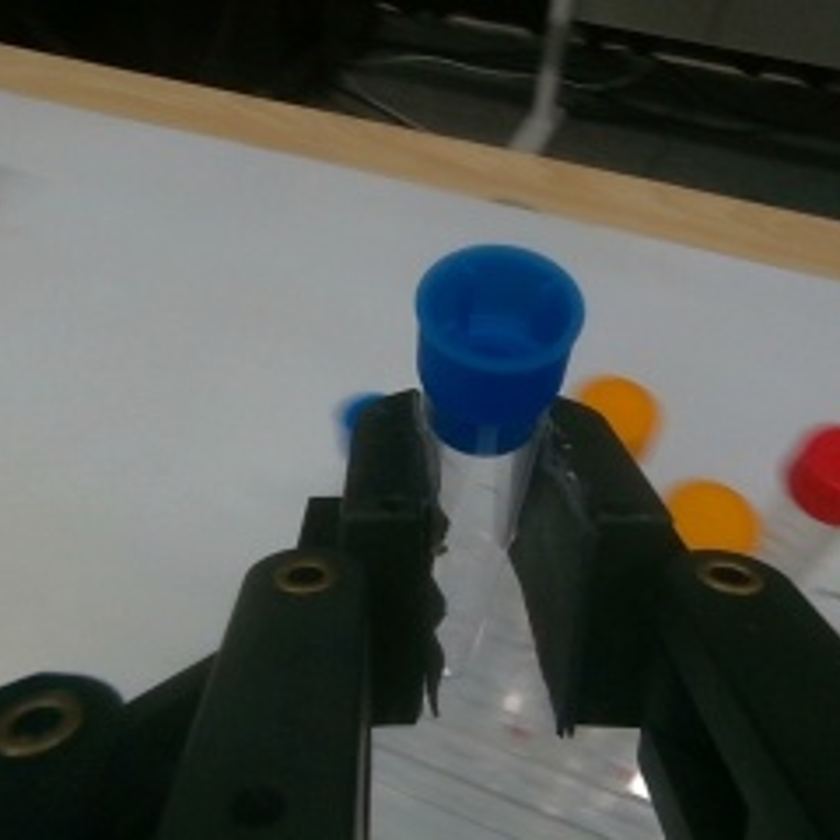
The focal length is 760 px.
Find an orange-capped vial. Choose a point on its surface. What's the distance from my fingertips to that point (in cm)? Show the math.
Where the fingertips would meet: pixel (457, 463), depth ≈ 11.2 cm
Orange-capped vial: pixel (614, 393), depth ≈ 17.8 cm
Ahead = object depth - fingertip depth = 17.8 - 11.2 = 6.6 cm
Right of the fingertips ≈ 4.2 cm
Down from the fingertips ≈ -1.2 cm
Straight-line distance = √(ahead² + right² + down²) = √(6.6² + 4.2² + (-1.2)²) = 7.9 cm
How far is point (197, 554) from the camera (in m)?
0.285
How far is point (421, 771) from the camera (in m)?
0.234
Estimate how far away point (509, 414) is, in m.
0.072
